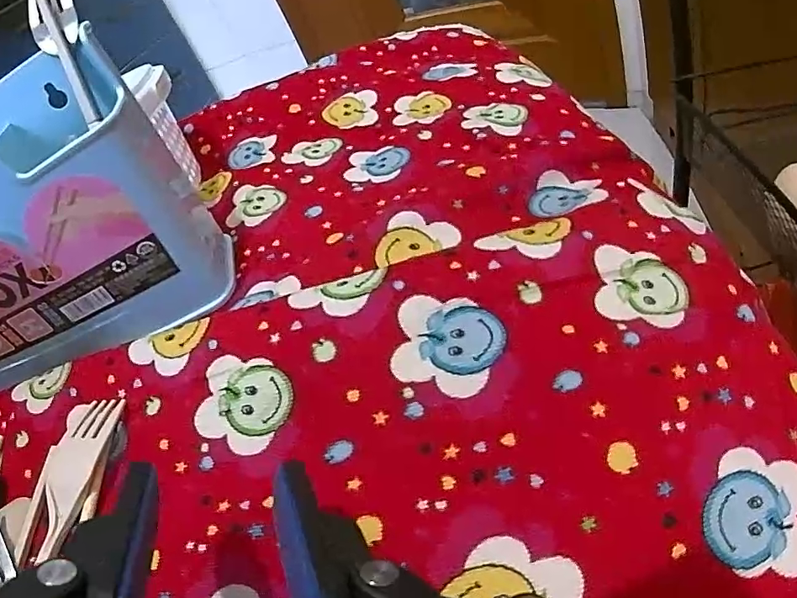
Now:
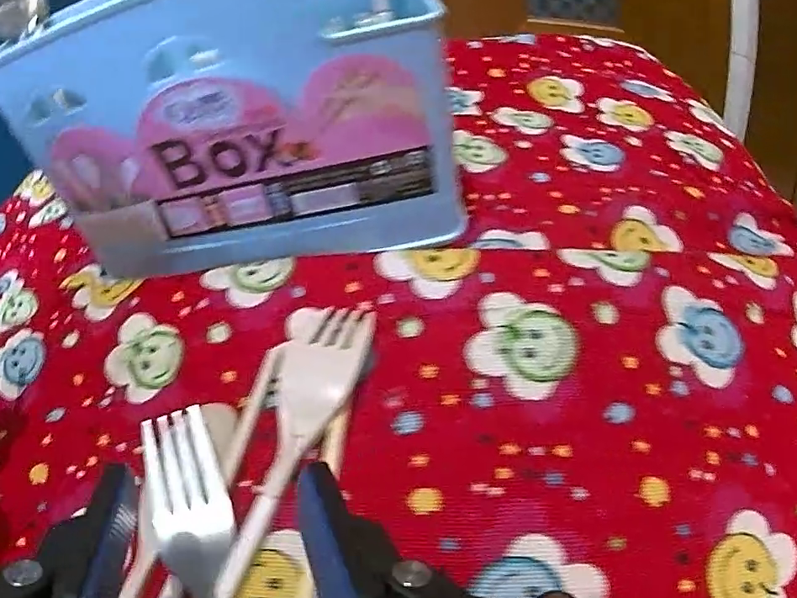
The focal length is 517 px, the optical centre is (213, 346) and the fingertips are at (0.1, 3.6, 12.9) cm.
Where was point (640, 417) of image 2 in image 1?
[359, 452]
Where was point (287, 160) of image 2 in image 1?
[41, 282]
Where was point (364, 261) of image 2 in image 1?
[120, 353]
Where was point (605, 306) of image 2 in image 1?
[324, 343]
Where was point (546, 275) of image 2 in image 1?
[267, 327]
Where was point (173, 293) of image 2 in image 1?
out of view
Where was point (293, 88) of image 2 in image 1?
[18, 226]
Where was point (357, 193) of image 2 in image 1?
[109, 292]
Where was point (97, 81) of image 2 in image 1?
out of view
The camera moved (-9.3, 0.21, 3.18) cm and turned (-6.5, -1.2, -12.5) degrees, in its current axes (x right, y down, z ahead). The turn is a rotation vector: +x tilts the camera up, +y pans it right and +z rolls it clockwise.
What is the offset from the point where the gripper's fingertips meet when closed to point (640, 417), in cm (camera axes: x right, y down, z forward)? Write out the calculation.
Match in image 1: (359, 452)
Lens distortion: too large to triangulate
Depth ≈ 12.0 cm
Right of the camera ≈ 13.4 cm
Down from the camera ≈ 2.2 cm
Offset = (right, down, depth) - fingertips = (13.4, 2.2, 12.0) - (0.1, 3.6, 12.9) = (13.3, -1.4, -0.9) cm
Between the fingers? no
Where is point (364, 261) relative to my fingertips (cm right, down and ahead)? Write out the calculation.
Match in image 1: (120, 353)
Lens distortion: small
With the camera's turn undone = (120, 353) rotated by (6.5, 1.2, 12.5) degrees = (138, 275)
Disparity in x = 138 - 364 = -226 px
Pixels from centre = 138 - 213 = -75 px
Depth = (focal length × move right - pixels from centre × move ahead) / disparity = (517 × (-9.3) - (-75) × 3.18) / (-226) = (-4808.1 - (-238.5)) / (-226) = -4569.6 / (-226) = 20.2 cm
Right of the camera ≈ 6.1 cm
Down from the camera ≈ -3.5 cm
Offset = (right, down, depth) - fingertips = (6.1, -3.5, 20.2) - (0.1, 3.6, 12.9) = (6.0, -7.1, 7.3) cm
Between the fingers? no
